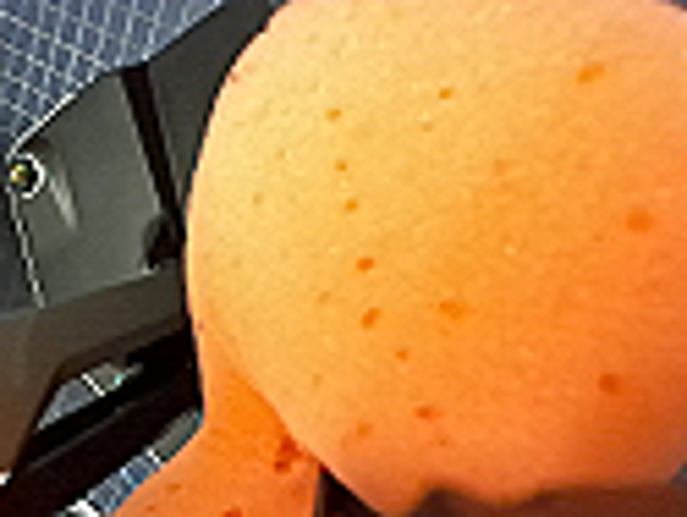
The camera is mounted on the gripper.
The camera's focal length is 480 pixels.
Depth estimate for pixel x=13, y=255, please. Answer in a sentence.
From where the picture was taken, pixel x=13, y=255 is about 94.0 cm away.

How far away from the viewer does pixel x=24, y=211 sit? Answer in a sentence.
From the viewpoint of this photo, pixel x=24, y=211 is 56.7 cm away.

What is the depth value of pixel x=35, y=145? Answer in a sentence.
From where the picture was taken, pixel x=35, y=145 is about 55.0 cm away.

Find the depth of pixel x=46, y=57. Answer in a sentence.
The depth of pixel x=46, y=57 is 85.3 cm.

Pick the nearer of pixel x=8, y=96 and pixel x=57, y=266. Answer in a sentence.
When pixel x=8, y=96 and pixel x=57, y=266 are compared by distance to the camera, the closer is pixel x=57, y=266.

